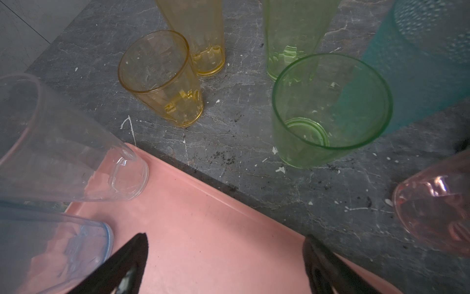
The salmon-pink tray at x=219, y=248 within 25 centimetres of the fingers' ends? True or false? true
Looking at this wrist-camera photo, should the end effector go up or down to be pointed right at the short green tumbler at x=355, y=106? up
what's the side-to-side gap from the fingers to the short green tumbler at x=355, y=106 12.0 centimetres right
Determine the axial distance between the fingertips and the short green tumbler at x=355, y=106. around 8.5 centimetres
